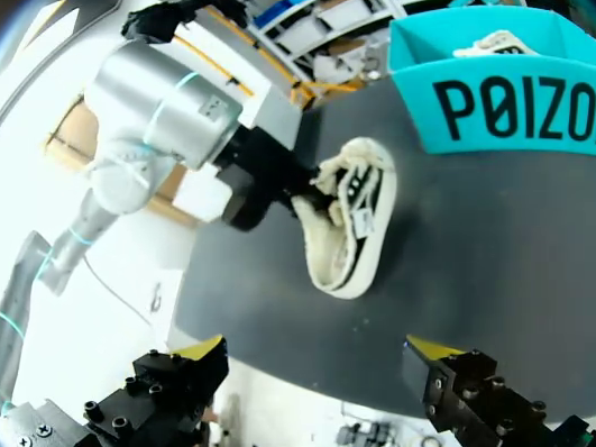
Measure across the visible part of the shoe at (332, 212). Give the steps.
Real size ≈ 12.6 cm
Edge pixels: (292, 202), (387, 227)
Apparent size = √((387 - 292)² + (227 - 202)²) = 98 px
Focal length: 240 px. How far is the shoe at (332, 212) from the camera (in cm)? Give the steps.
Distance = focal length · real size / apparent size = 240 · 12.6 / 98 = 30.9 cm
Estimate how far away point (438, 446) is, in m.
0.583
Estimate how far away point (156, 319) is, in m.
1.142
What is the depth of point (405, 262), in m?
0.292
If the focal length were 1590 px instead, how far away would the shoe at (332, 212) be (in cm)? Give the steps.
Distance = focal length · real size / apparent size = 1590 · 12.6 / 98 = 204.4 cm
